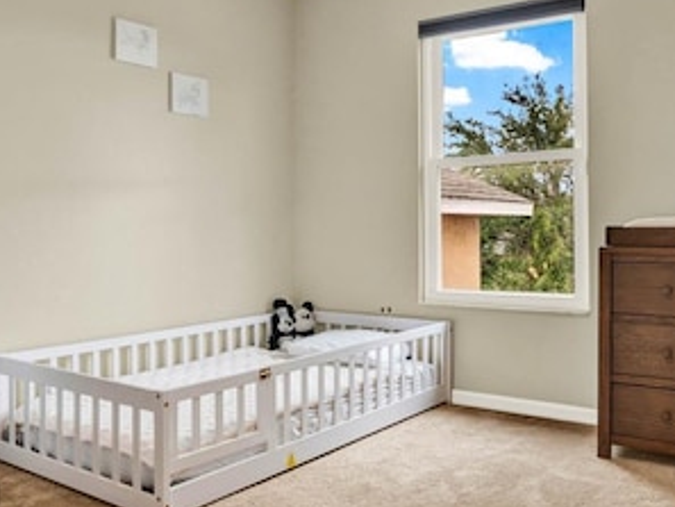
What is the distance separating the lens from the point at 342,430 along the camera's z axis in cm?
323

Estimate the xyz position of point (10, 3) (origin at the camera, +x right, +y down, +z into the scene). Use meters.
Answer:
(-1.39, -1.06, 3.03)

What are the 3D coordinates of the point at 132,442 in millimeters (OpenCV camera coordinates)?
(-707, 648, 2513)

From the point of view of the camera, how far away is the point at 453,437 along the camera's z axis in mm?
3412

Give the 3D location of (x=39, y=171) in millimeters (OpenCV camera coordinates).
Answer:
(-1311, -361, 3169)

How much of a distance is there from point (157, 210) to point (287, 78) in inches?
52.3

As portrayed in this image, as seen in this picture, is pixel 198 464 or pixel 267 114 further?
pixel 267 114

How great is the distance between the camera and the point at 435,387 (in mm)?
3977

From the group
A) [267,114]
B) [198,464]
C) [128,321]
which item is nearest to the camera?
[198,464]

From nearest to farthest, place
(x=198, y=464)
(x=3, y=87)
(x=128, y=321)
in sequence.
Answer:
1. (x=198, y=464)
2. (x=3, y=87)
3. (x=128, y=321)

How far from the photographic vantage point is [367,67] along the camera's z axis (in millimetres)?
4288

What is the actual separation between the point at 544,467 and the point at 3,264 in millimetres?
2376

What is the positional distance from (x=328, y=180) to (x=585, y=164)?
59.6 inches

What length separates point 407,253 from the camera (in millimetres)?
4188

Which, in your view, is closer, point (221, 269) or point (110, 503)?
point (110, 503)

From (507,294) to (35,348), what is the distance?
2.35 metres

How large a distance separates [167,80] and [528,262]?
2097 millimetres

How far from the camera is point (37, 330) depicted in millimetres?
3162

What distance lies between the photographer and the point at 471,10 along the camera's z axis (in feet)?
12.8

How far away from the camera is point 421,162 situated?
4.14m

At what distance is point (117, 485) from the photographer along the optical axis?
2508 mm

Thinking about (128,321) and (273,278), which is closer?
(128,321)

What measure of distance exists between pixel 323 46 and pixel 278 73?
0.32 m
